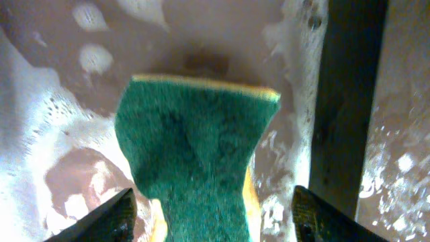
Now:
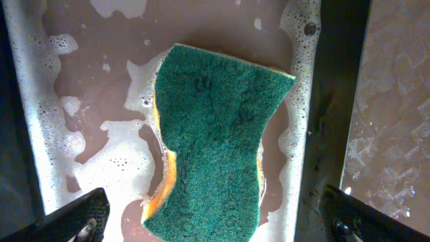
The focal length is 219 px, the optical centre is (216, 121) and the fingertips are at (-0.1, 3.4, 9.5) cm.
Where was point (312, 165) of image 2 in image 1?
[320, 178]
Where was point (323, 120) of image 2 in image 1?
[332, 125]
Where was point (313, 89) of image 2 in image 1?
[319, 89]
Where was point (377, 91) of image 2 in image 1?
[388, 92]
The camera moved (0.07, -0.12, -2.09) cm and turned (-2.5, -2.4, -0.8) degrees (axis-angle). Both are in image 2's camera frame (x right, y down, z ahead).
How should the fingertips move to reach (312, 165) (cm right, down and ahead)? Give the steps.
In image 1: (320, 178)
Lens distortion: small
With the camera's turn undone = (320, 178) rotated by (2.5, 2.4, 0.8) degrees = (330, 171)
Shift in x = 330 − 312 = 18 px
Pixels from centre = 330 − 216 = 114 px
Depth = (focal length × move right − pixels from centre × move ahead) ÷ shift = (219 × 0.07 − 114 × (-2.09)) ÷ 18 = (15.33 − (-238.26)) ÷ 18 = 253.59 ÷ 18 = 14.1 cm
Right of the camera = (x − centre x) × depth ÷ focal length = (312 − 216) × 14.1 ÷ 219 = 6.2 cm
Down from the camera = (y − centre y) × depth ÷ focal length = (165 − 121) × 14.1 ÷ 219 = 2.8 cm
From the fingertips = (right, down, depth) − fingertips = (6.2, 2.8, 14.1) − (-0.1, 3.4, 9.5) = (6.3, -0.6, 4.6) cm
Between the fingers? no
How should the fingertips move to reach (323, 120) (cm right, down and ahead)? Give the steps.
In image 1: (332, 125)
Lens distortion: small
With the camera's turn undone = (332, 125) rotated by (2.5, 2.4, 0.8) degrees = (344, 117)
Shift in x = 344 − 323 = 21 px
Pixels from centre = 344 − 216 = 128 px
Depth = (focal length × move right − pixels from centre × move ahead) ÷ shift = (219 × 0.07 − 128 × (-2.09)) ÷ 21 = (15.33 − (-267.52)) ÷ 21 = 282.85 ÷ 21 = 13.5 cm
Right of the camera = (x − centre x) × depth ÷ focal length = (323 − 216) × 13.5 ÷ 219 = 6.6 cm
Down from the camera = (y − centre y) × depth ÷ focal length = (120 − 121) × 13.5 ÷ 219 = -0.1 cm
From the fingertips = (right, down, depth) − fingertips = (6.6, -0.1, 13.5) − (-0.1, 3.4, 9.5) = (6.7, -3.5, 4.0) cm
Between the fingers? no
